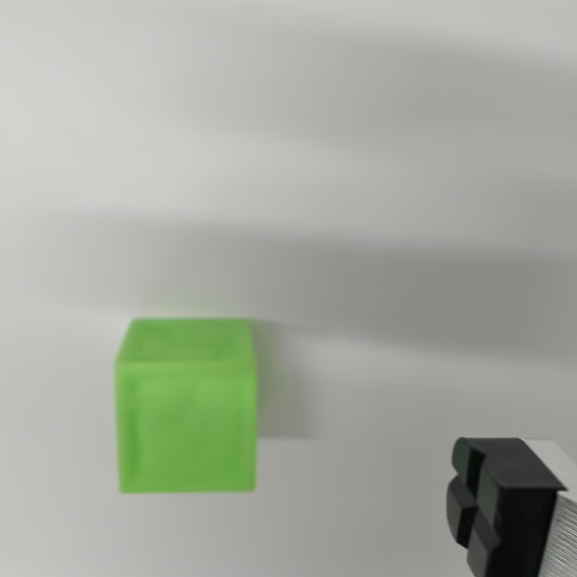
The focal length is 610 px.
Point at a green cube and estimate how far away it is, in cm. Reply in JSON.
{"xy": [186, 375], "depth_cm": 22.2}
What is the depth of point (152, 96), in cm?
24.6
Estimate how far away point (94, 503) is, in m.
0.291
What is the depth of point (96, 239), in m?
0.260
